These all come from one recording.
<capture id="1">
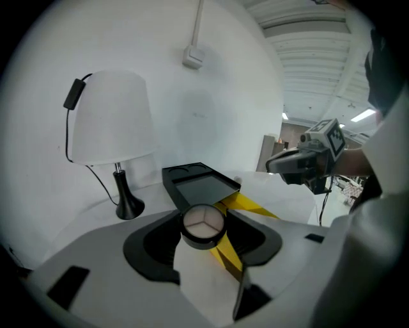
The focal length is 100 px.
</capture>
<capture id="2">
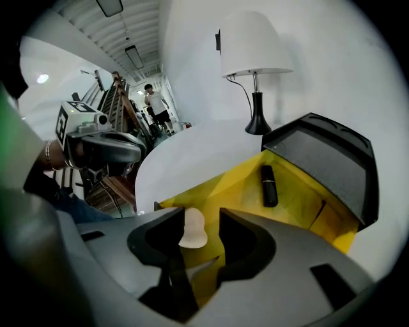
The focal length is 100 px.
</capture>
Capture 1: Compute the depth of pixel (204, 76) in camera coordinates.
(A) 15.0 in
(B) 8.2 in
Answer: A
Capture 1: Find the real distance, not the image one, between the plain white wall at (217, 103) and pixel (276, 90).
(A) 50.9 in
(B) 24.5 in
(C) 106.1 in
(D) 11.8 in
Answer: A
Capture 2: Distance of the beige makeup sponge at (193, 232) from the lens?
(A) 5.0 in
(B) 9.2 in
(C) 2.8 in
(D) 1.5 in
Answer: A
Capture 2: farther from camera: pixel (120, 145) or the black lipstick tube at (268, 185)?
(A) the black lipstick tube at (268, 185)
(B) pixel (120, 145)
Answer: A
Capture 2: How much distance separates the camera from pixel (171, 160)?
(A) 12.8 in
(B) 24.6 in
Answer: A
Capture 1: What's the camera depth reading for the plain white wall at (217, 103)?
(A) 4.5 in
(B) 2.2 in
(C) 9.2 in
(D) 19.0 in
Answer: D
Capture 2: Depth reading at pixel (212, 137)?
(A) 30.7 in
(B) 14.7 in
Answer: B
